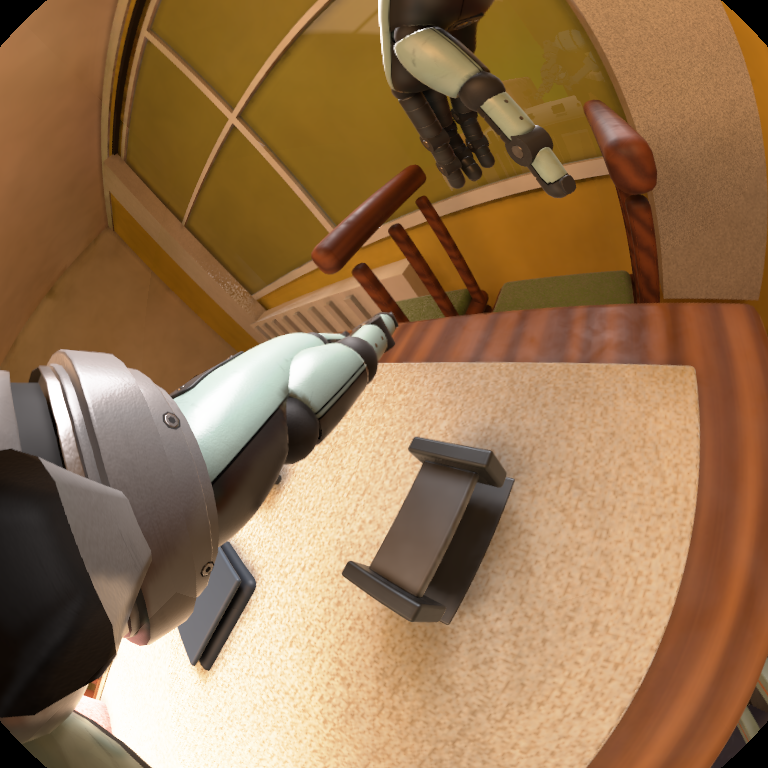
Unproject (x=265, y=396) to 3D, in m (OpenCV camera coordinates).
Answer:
(-0.031, 0.003, 0.077)

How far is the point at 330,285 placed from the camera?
1.642m

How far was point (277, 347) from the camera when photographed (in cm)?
10.2

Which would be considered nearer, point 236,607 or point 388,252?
point 236,607

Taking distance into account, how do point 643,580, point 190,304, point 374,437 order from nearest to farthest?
1. point 643,580
2. point 374,437
3. point 190,304

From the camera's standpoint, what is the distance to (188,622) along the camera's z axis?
27.9cm

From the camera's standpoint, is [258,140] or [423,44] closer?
[423,44]

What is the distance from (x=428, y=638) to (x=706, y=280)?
1.063 m

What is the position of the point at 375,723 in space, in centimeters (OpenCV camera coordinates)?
(-0.7, 26.7, 13.5)

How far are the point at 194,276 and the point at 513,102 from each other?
2.790m

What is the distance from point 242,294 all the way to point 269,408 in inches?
99.43

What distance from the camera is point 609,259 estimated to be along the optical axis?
801 millimetres

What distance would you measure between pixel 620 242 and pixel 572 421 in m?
0.940

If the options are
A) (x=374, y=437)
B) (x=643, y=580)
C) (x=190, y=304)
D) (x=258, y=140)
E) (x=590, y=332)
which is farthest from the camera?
(x=190, y=304)

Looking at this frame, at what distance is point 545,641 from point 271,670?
0.893 ft

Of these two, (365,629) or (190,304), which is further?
(190,304)

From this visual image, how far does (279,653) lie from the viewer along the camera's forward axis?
0.726ft

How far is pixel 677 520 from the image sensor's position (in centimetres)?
12.3

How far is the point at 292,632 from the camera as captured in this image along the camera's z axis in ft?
0.768

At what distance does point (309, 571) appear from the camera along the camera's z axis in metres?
0.279

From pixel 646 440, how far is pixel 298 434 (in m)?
0.241

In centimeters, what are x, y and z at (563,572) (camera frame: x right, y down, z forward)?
(12.2, 12.8, 15.7)

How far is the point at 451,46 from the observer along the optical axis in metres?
0.074
